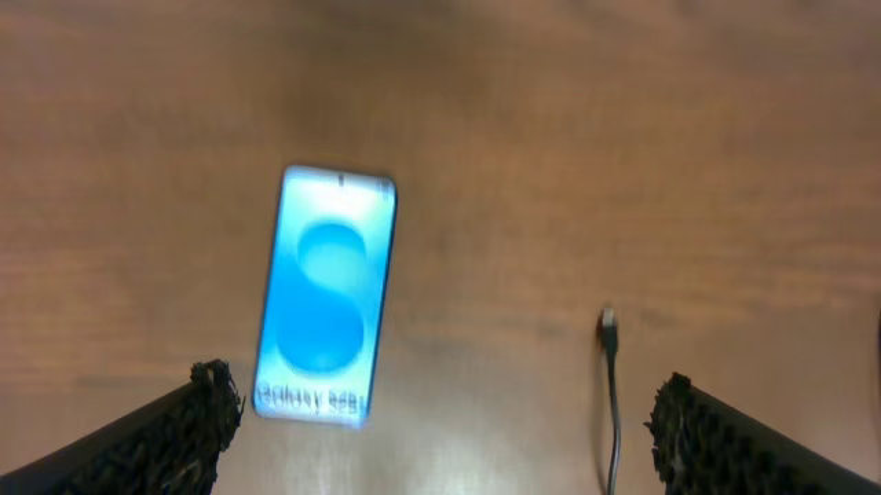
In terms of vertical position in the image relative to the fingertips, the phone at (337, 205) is further up.
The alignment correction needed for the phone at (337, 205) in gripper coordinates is 67 mm to the left and 29 mm down.
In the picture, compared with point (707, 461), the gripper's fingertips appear higher.
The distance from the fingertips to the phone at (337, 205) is 211 mm.
